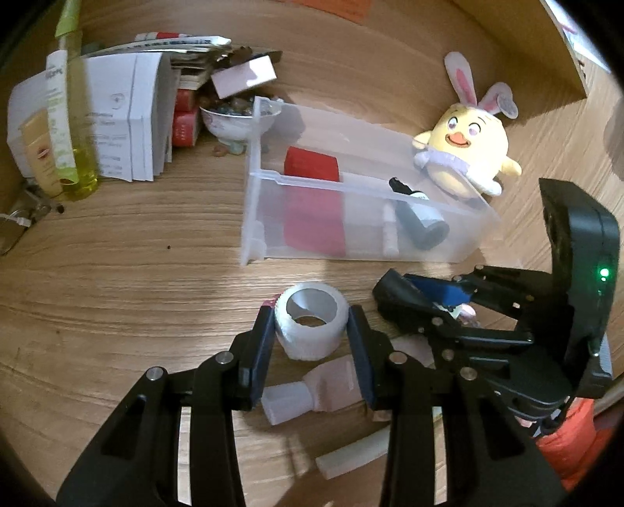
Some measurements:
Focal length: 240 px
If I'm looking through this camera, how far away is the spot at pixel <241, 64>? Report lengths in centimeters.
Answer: Approximately 20.4 cm.
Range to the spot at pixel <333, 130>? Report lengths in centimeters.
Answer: Approximately 25.6 cm.
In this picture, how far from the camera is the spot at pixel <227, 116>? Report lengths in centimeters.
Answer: Approximately 22.2 cm.
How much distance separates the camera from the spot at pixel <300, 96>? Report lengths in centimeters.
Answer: Approximately 31.6 cm.
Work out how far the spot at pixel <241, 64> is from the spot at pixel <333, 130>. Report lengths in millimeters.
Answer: Approximately 138 mm.
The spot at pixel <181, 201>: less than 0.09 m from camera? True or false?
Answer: False.
